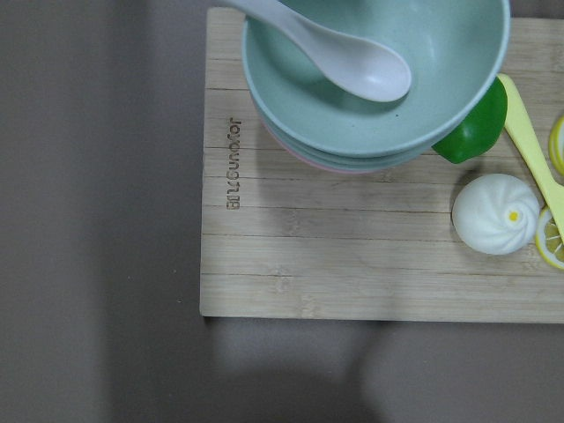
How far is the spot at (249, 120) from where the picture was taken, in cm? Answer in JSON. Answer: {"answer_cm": 31.9}
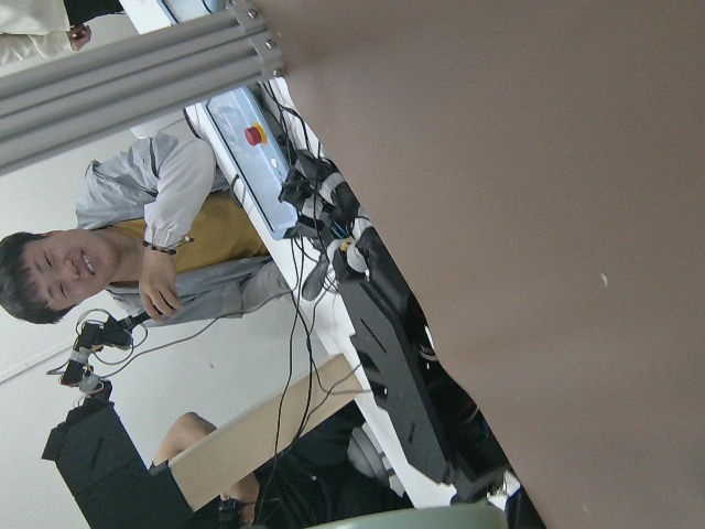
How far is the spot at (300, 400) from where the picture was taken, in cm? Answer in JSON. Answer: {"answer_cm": 101.4}
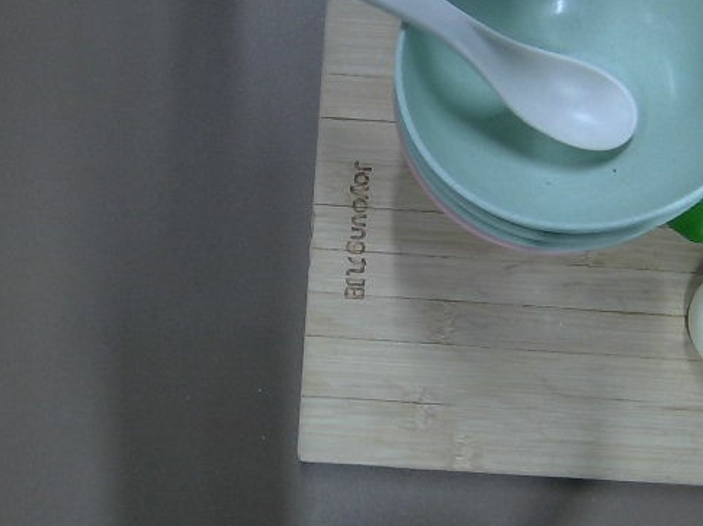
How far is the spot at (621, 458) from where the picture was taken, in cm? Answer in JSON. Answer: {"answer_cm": 33.9}
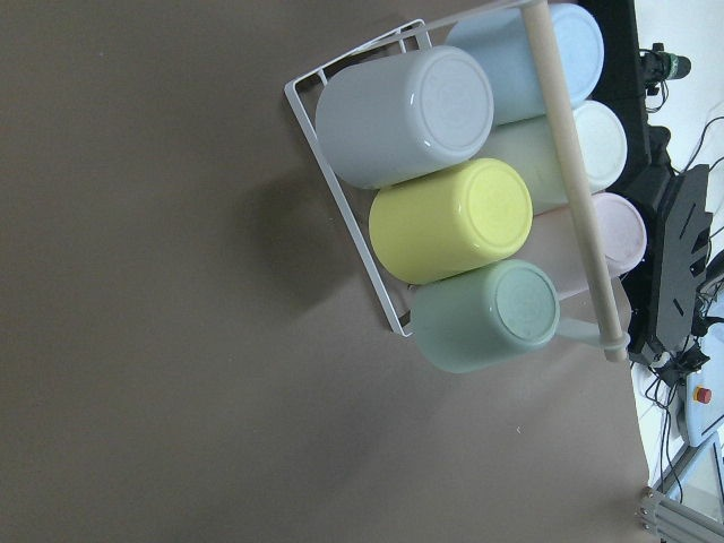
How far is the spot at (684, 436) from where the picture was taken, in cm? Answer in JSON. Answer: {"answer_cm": 102.7}
